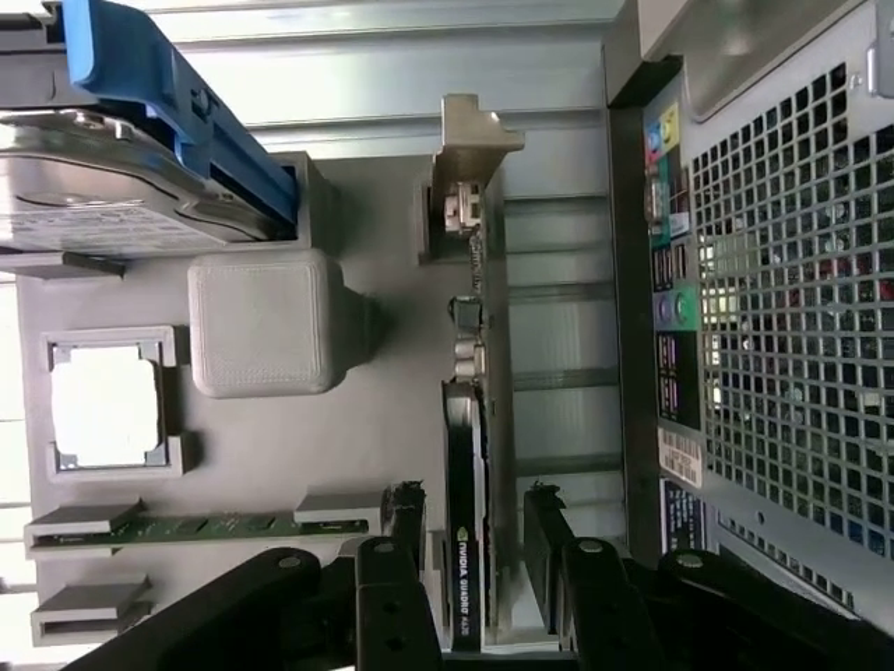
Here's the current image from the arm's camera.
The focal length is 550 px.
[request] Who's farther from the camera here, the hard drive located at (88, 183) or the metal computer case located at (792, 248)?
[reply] The metal computer case
